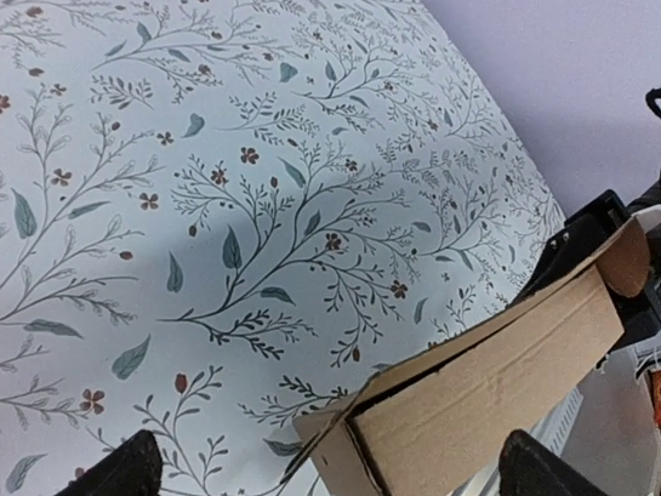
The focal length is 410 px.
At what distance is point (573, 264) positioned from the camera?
0.769 ft

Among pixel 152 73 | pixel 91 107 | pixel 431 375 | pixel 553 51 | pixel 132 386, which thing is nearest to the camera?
pixel 431 375

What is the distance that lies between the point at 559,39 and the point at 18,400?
33.34 inches

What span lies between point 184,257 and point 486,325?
187mm

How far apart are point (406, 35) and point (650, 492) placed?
959 mm

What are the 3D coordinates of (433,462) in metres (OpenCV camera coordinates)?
(0.040, 0.083, 0.143)

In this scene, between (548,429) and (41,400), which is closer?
(41,400)

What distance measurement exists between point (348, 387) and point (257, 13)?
0.383 m

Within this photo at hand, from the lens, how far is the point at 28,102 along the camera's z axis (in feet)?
0.740

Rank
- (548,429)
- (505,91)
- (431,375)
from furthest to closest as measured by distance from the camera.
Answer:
(505,91) > (548,429) > (431,375)

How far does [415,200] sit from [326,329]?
0.602ft

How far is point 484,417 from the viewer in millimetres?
156

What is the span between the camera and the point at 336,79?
425 millimetres

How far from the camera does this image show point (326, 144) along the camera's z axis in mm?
373

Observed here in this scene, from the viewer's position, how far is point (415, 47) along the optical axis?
572mm

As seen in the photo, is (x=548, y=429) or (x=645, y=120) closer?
(x=548, y=429)

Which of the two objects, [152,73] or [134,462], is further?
[152,73]

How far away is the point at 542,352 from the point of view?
17.9 cm

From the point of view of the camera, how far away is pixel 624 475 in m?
0.494

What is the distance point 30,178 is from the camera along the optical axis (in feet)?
0.700

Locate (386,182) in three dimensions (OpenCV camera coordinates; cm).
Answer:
(5.5, -6.4, 40.0)

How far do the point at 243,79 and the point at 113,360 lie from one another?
0.261m

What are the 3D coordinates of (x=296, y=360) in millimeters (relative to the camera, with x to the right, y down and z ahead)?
(-23, 77, 274)
